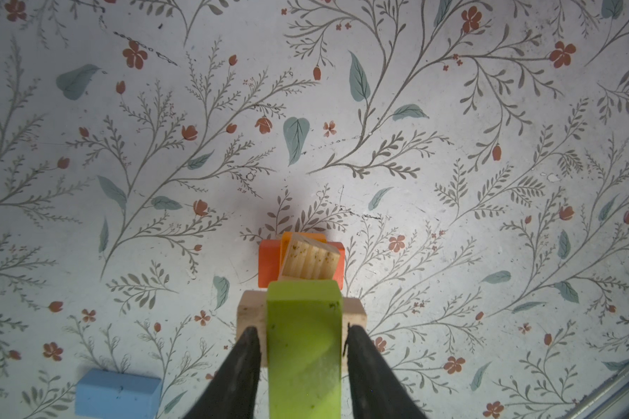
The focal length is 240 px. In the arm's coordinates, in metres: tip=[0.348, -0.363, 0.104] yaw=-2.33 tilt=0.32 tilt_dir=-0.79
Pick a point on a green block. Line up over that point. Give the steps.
Green block: at (303, 344)
Going straight down, the gripper lands at: (305, 342)
Error right in the picture: about -0.001 m
Error up in the picture: about 0.001 m
Picture right, in the arm's axes = (cos(yaw), sin(yaw)) = (cos(-2.33), sin(-2.33)) = (-0.688, -0.725)
Picture up, in the arm's axes = (-sin(yaw), cos(yaw)) = (0.725, -0.688)
Move = error right * picture right + error up * picture up = -0.001 * (-0.688, -0.725) + 0.001 * (0.725, -0.688) = (0.001, 0.000) m
Target = tip + move = (0.348, -0.363) + (0.001, 0.000) = (0.349, -0.363) m
Length of the move = sqrt(0.001^2 + 0.000^2) = 0.001 m
Lined up to begin with (within 0.02 m)? 0.001 < 0.02, so yes
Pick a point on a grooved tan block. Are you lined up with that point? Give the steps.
Grooved tan block: at (310, 261)
Going straight down, the gripper lands at: (305, 342)
Error right in the picture: about 0.004 m
Error up in the picture: about 0.015 m
Picture right, in the arm's axes = (cos(yaw), sin(yaw)) = (cos(-2.33), sin(-2.33)) = (-0.688, -0.725)
Picture up, in the arm's axes = (-sin(yaw), cos(yaw)) = (0.725, -0.688)
Move = error right * picture right + error up * picture up = 0.004 * (-0.688, -0.725) + 0.015 * (0.725, -0.688) = (0.008, -0.013) m
Target = tip + move = (0.348, -0.363) + (0.008, -0.013) = (0.356, -0.376) m
Length of the move = sqrt(0.008^2 + (-0.013)^2) = 0.015 m
Lined up (within 0.02 m)? 0.015 < 0.02, so yes
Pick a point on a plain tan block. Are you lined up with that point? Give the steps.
Plain tan block: at (249, 311)
Going straight down, the gripper lands at: (305, 342)
Error right in the picture: about -0.024 m
Error up in the picture: about 0.005 m
Picture right, in the arm's axes = (cos(yaw), sin(yaw)) = (cos(-2.33), sin(-2.33)) = (-0.688, -0.725)
Picture up, in the arm's axes = (-sin(yaw), cos(yaw)) = (0.725, -0.688)
Move = error right * picture right + error up * picture up = -0.024 * (-0.688, -0.725) + 0.005 * (0.725, -0.688) = (0.020, 0.014) m
Target = tip + move = (0.348, -0.363) + (0.020, 0.014) = (0.368, -0.349) m
Length of the move = sqrt(0.020^2 + 0.014^2) = 0.024 m
Lined up (within 0.02 m)? 0.024 >= 0.02, so no
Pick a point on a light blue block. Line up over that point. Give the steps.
Light blue block: at (117, 395)
Going straight down, the gripper lands at: (305, 342)
Error right in the picture: about -0.151 m
Error up in the picture: about -0.108 m
Picture right, in the arm's axes = (cos(yaw), sin(yaw)) = (cos(-2.33), sin(-2.33)) = (-0.688, -0.725)
Picture up, in the arm's axes = (-sin(yaw), cos(yaw)) = (0.725, -0.688)
Move = error right * picture right + error up * picture up = -0.151 * (-0.688, -0.725) + (-0.108) * (0.725, -0.688) = (0.026, 0.184) m
Target = tip + move = (0.348, -0.363) + (0.026, 0.184) = (0.374, -0.179) m
Length of the move = sqrt(0.026^2 + 0.184^2) = 0.186 m
Lined up to begin with (within 0.02 m)? 0.186 >= 0.02, so no
